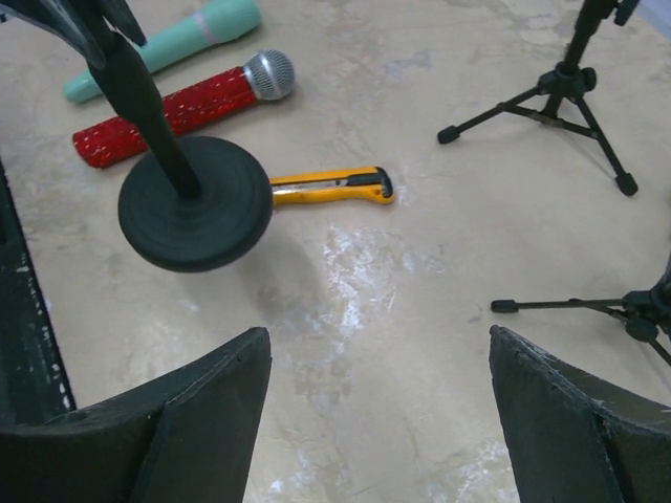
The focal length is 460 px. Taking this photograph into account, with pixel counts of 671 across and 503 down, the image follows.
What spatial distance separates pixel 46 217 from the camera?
1.624 ft

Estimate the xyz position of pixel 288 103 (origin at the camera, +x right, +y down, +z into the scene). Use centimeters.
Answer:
(-5.0, -16.2, 50.9)

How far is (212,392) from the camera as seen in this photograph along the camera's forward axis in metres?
0.100

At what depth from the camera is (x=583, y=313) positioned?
1.216 feet

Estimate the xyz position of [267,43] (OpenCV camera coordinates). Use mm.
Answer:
(-78, -245, 549)

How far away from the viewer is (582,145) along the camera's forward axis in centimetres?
43.5

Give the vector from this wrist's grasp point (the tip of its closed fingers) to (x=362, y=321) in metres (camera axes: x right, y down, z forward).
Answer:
(0.010, 0.033, 0.253)

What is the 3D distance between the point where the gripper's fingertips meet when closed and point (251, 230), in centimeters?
20.3

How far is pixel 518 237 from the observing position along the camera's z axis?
1.336 ft

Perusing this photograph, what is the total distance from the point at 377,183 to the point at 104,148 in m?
0.278

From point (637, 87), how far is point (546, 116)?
0.120 meters

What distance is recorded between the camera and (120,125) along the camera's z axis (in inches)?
18.95

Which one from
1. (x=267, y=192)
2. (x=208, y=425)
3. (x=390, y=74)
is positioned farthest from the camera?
(x=390, y=74)

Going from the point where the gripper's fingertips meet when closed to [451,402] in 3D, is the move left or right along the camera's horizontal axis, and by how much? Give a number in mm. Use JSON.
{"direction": "right", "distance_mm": 80}

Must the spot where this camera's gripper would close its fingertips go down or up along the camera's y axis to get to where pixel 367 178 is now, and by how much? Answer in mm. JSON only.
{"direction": "up", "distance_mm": 97}

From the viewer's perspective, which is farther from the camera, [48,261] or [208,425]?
[48,261]

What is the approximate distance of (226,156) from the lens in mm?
355

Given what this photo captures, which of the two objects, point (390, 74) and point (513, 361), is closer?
point (513, 361)

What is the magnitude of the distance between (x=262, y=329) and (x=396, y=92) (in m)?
0.408

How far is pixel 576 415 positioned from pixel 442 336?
311mm

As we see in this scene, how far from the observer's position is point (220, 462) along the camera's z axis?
0.105 m

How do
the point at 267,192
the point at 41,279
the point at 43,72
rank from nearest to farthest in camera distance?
the point at 267,192
the point at 41,279
the point at 43,72

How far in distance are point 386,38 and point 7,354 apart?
49.7 centimetres

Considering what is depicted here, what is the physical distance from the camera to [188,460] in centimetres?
8.8

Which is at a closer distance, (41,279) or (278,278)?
(278,278)

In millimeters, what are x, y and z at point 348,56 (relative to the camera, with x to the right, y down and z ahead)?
(16, -224, 524)

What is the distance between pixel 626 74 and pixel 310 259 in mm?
392
